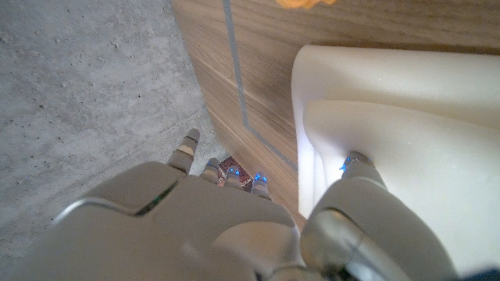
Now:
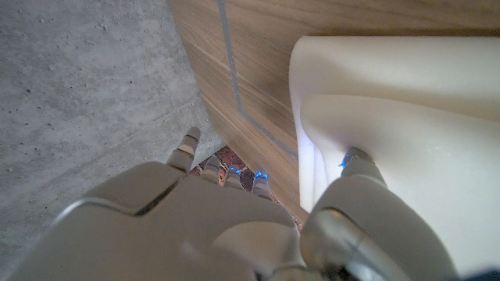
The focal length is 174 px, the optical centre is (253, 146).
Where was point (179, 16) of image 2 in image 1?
[187, 33]
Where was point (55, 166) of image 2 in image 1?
[63, 178]
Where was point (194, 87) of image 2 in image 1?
[200, 100]
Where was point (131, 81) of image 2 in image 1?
[139, 95]
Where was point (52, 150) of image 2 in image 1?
[61, 162]
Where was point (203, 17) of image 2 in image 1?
[211, 37]
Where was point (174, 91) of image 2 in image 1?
[180, 104]
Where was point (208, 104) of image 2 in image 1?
[214, 116]
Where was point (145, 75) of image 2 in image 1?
[153, 89]
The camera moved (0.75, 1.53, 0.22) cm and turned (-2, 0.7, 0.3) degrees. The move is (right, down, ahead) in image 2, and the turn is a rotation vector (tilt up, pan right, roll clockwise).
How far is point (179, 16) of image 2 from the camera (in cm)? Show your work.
In image 1: (187, 33)
Lens distortion: small, but non-square pixels can throw off triangulation
Estimated depth ~ 37.0 cm
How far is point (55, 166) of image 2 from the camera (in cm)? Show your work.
In image 1: (63, 178)
Lens distortion: small
Corrected for the turn = (63, 178) rotated by (2, -0.7, -0.3) degrees = (60, 173)
Shift in y = 173 - 166 = 7 px, too small to triangulate
Estimated depth ~ 41.7 cm
